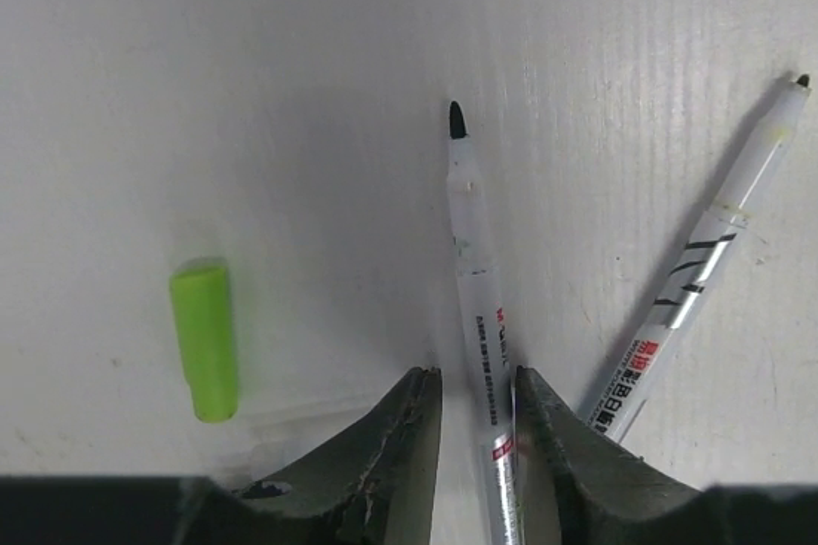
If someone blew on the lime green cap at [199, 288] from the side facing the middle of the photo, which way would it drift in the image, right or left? left
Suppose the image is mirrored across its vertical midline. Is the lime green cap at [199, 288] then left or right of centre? right
